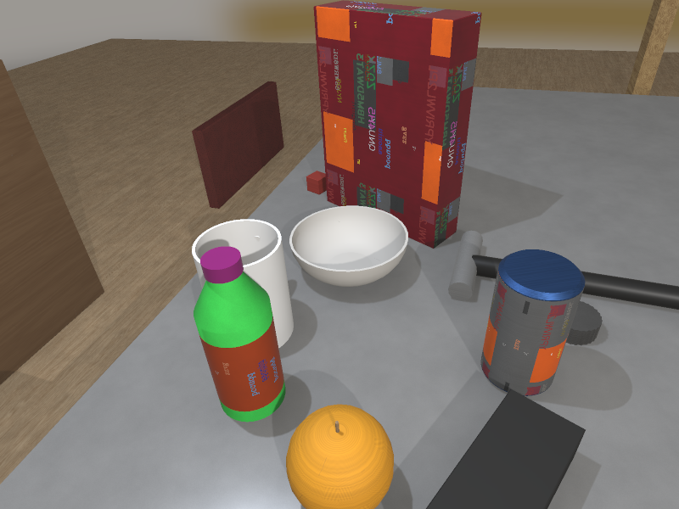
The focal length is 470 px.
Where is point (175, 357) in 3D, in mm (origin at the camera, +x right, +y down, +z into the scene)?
(-170, 107, 486)

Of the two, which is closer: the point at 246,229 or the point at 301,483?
the point at 301,483

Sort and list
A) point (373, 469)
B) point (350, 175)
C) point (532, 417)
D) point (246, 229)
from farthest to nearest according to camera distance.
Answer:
point (350, 175), point (246, 229), point (532, 417), point (373, 469)

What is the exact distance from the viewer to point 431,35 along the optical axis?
1.586 ft

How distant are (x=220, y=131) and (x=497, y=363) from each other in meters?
1.887

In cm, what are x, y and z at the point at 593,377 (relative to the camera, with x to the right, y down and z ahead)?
(23.8, 11.6, 44.0)

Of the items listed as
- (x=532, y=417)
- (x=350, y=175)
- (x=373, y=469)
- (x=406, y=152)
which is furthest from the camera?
(x=350, y=175)

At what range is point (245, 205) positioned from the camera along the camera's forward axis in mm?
2170

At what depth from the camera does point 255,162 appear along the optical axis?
2.412m

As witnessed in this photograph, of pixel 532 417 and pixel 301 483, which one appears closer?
pixel 301 483

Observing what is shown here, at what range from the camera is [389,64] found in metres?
0.537

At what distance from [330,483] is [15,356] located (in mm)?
1463

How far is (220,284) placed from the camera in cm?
34.9

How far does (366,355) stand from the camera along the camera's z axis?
18.75 inches

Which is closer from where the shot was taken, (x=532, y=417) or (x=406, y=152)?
(x=532, y=417)

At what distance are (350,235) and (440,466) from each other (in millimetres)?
325

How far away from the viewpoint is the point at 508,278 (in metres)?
0.375

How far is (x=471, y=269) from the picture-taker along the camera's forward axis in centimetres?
54.2

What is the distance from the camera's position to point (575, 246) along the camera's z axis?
610 mm

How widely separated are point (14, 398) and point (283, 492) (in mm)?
1321

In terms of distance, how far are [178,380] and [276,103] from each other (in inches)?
89.57

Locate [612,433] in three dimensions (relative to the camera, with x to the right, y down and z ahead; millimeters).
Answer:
(229, 150, 394)

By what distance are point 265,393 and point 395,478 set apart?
0.127 meters
